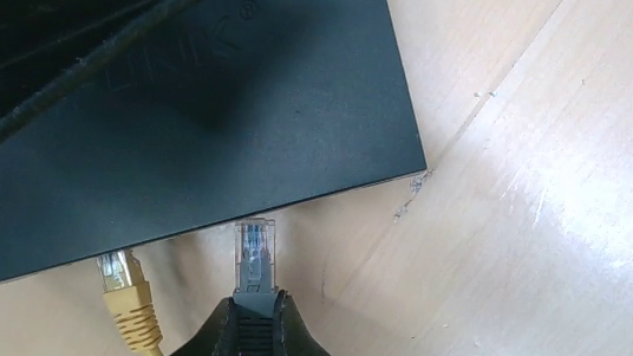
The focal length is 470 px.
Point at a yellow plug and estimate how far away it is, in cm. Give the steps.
Position in the image: (124, 292)
Opposite edges: (111, 314), (152, 304)
Apparent size = sqrt((152 - 111)^2 + (314 - 304)^2) = 42 px
Physical size ≈ 1.4 cm
Distance from the camera = focal length * physical size / apparent size = 470 * 1.4 / 42 = 15.7 cm
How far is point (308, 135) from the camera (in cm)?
12.2
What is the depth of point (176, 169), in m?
0.134
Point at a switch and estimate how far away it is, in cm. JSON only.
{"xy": [191, 114], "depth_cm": 12.9}
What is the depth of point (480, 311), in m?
0.153
